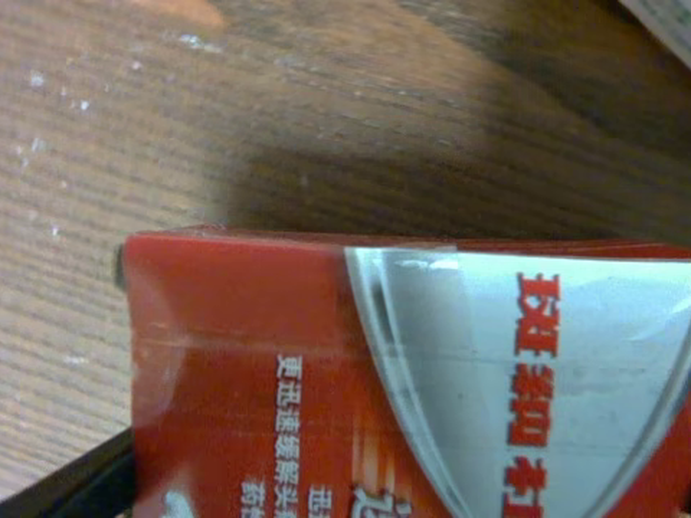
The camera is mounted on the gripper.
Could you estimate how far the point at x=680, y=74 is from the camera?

about 8.2 centimeters

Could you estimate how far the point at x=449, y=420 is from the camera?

about 6.4 centimeters

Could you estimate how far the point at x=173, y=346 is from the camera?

about 6.9 centimeters

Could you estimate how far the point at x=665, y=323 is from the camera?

about 5.9 centimeters

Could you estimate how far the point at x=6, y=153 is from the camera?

about 11.2 centimeters

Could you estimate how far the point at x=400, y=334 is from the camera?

about 6.4 centimeters

